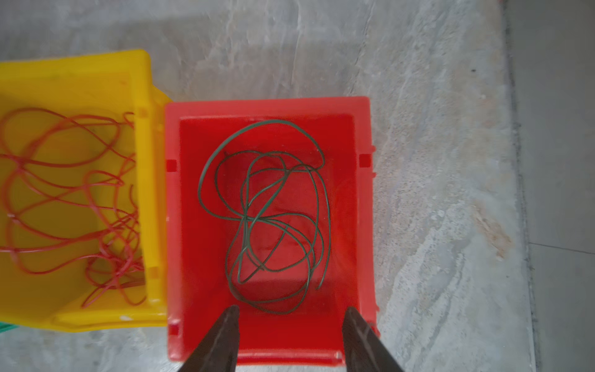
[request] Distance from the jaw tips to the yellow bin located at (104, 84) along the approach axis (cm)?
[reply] 8.8 cm
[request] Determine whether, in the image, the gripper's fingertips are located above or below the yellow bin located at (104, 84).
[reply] Below
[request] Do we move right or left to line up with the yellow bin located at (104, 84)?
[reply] Left
